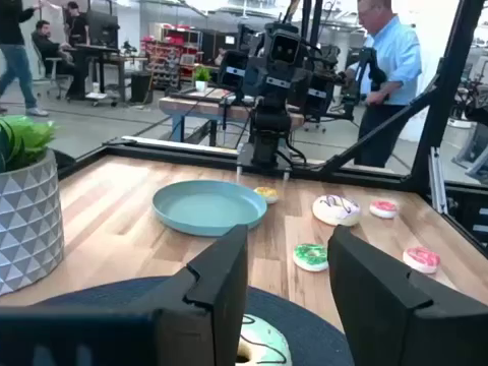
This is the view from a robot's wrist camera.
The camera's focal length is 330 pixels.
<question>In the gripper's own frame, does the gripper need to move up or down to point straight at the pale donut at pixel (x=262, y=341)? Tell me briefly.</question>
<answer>It's down.</answer>
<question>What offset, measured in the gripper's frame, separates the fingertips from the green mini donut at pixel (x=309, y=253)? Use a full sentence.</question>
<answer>Shift 5.1 centimeters to the right, 18.3 centimeters down and 29.2 centimeters forward.</answer>
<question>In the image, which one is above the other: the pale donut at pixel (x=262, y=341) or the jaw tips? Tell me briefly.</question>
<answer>The jaw tips appear above the pale donut at pixel (x=262, y=341) in the image.</answer>
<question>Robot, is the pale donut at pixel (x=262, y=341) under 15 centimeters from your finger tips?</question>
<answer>No</answer>
